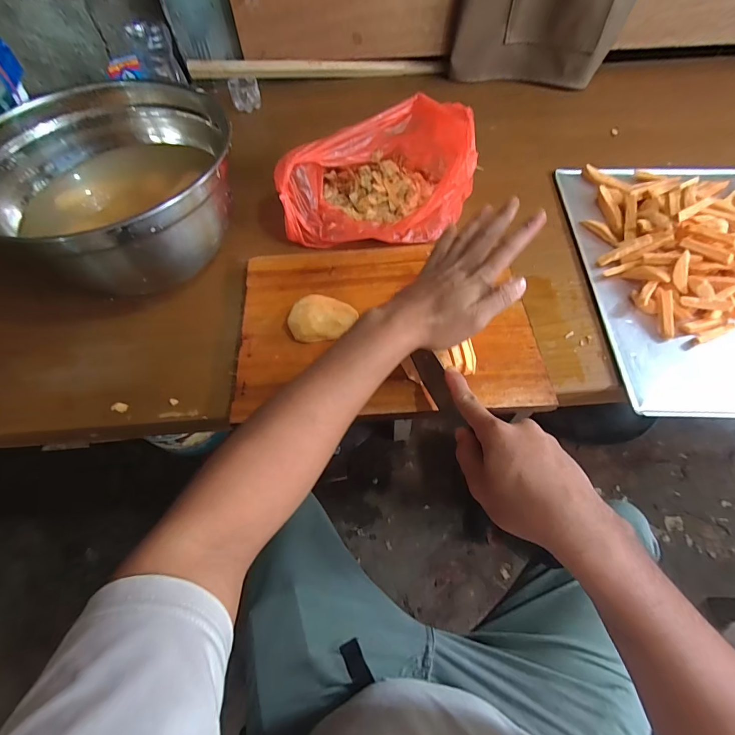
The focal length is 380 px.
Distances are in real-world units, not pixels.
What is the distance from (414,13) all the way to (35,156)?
0.733 m

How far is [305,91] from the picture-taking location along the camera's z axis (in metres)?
0.828

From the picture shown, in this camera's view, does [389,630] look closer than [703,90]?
Yes

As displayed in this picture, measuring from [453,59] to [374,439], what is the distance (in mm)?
983

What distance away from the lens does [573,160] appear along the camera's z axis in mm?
670

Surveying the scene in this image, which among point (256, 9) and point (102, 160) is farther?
point (256, 9)

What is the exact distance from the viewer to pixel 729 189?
0.628 meters

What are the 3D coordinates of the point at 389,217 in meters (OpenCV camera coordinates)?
(0.032, -0.224, 0.568)

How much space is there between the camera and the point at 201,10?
2.539 feet

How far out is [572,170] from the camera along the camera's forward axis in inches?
25.95

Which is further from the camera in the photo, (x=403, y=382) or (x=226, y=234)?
(x=226, y=234)

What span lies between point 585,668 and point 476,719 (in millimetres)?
204

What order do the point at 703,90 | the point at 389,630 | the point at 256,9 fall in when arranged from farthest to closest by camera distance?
the point at 703,90 → the point at 256,9 → the point at 389,630

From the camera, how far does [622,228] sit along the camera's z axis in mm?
571

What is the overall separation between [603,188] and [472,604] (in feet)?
3.259

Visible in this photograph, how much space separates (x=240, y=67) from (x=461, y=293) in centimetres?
81.5

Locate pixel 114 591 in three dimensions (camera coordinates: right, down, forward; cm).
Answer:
(-15.0, 13.3, 22.6)

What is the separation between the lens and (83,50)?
87.4 centimetres

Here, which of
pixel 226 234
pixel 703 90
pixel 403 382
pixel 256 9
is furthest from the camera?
pixel 703 90

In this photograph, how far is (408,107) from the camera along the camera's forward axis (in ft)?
1.839

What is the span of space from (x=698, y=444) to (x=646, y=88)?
3.332ft

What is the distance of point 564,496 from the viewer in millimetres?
268

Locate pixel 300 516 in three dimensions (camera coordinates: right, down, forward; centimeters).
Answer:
(-11.7, 26.0, 66.5)
